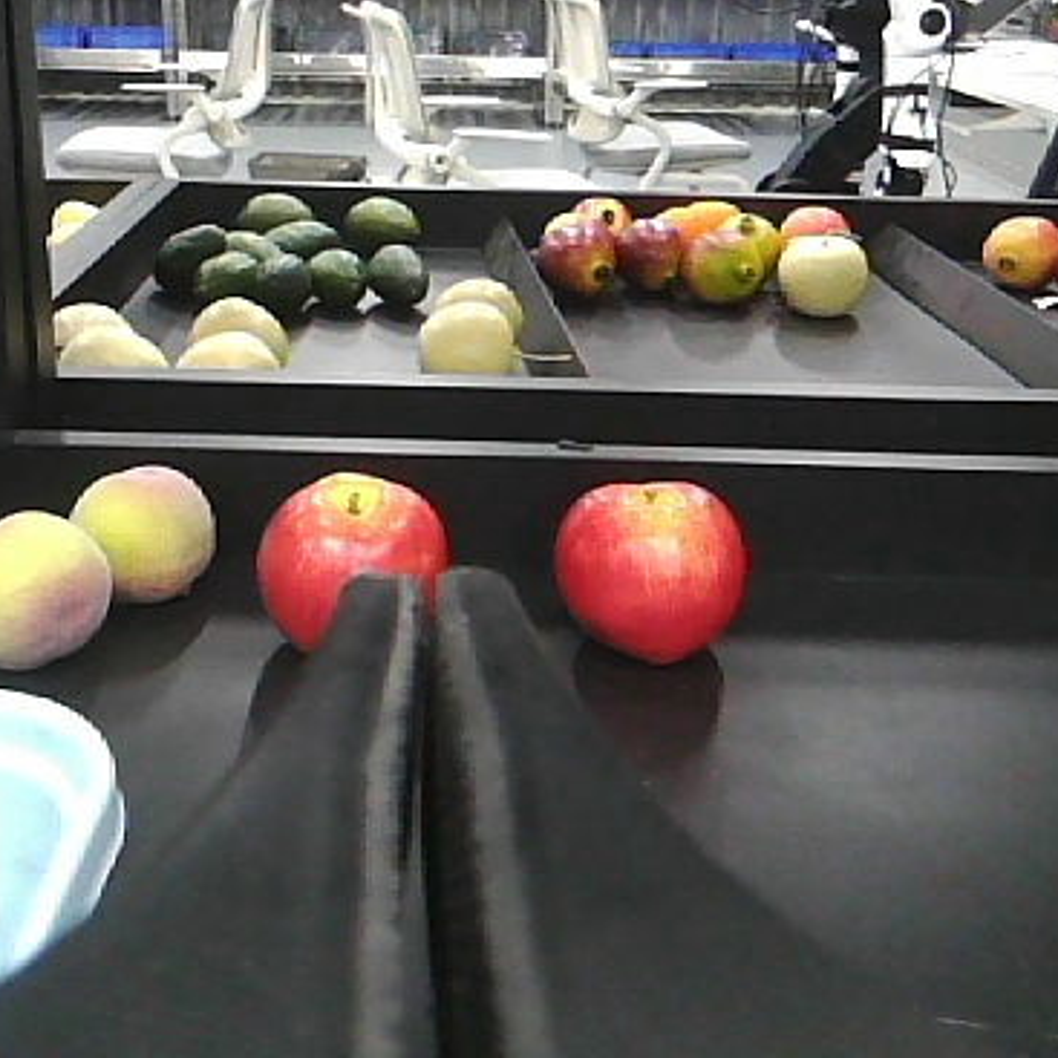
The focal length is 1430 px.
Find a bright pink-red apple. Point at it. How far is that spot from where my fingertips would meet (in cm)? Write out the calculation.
Where the fingertips would meet: pixel (423, 676), depth ≈ 12.0 cm
Bright pink-red apple: pixel (650, 552), depth ≈ 70.2 cm
Forward = object depth - fingertip depth = 70.2 - 12.0 = 58.2 cm
Right of the fingertips ≈ 11.2 cm
Down from the fingertips ≈ 8.4 cm
Total distance = sqrt(forward^2 + right^2 + down^2) = sqrt(58.2^2 + 11.2^2 + 8.4^2) = 59.9 cm
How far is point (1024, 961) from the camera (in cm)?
52.6
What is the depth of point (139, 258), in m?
1.402
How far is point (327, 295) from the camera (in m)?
1.332
